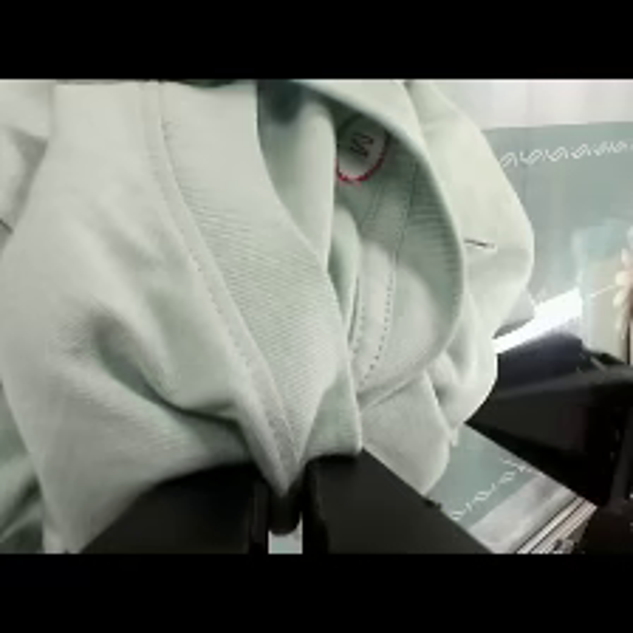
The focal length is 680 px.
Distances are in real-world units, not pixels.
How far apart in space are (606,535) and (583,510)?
26mm

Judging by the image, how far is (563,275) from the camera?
491 mm

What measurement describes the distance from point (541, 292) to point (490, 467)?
126 millimetres

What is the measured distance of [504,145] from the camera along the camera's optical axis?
1.303 feet

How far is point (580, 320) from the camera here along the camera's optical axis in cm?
52.7

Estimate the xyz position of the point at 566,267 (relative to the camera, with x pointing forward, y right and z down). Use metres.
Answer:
(0.491, 0.196, -0.044)

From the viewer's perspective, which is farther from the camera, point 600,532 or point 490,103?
point 600,532

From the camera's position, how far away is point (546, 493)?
21.29 inches

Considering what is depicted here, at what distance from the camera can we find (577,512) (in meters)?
0.582

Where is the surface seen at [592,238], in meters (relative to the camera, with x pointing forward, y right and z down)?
(0.513, 0.225, -0.067)

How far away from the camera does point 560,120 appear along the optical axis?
44.0 centimetres

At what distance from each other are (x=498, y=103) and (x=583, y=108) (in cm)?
11.1

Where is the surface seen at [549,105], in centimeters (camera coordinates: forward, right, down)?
(42.5, 15.9, -13.9)

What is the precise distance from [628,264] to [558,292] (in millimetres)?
128

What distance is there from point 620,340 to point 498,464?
0.674 ft

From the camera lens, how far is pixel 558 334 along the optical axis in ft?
1.649

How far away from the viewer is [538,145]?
1.396 ft

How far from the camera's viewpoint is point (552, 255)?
0.472 m

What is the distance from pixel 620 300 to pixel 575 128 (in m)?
0.187
